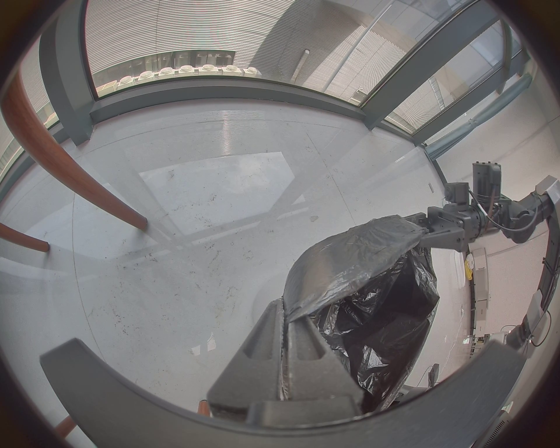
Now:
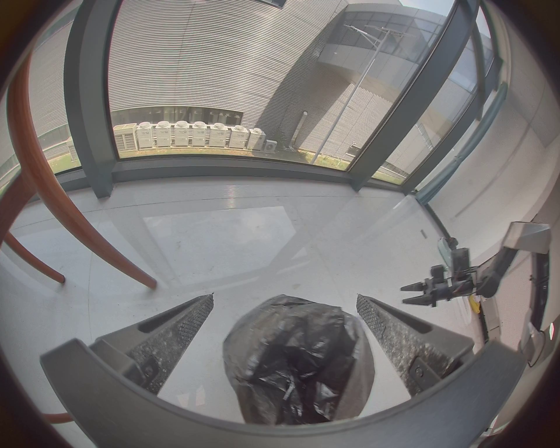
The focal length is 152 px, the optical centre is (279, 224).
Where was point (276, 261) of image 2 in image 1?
[290, 189]
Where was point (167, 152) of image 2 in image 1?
[150, 80]
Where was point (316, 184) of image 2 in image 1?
[328, 115]
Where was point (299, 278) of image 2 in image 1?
[316, 210]
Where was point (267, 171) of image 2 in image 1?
[274, 94]
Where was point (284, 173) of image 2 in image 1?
[293, 99]
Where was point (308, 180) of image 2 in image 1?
[319, 110]
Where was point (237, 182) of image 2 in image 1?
[238, 105]
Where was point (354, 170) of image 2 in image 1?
[367, 107]
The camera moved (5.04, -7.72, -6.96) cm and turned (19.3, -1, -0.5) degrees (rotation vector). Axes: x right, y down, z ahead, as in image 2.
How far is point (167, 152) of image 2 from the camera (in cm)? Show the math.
Match in image 1: (150, 80)
Lens distortion: too large to triangulate
Depth by eye ≈ 52.9 cm
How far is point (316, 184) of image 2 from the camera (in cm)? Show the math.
Match in image 1: (328, 115)
Lens distortion: too large to triangulate
Depth by eye ≈ 89.3 cm
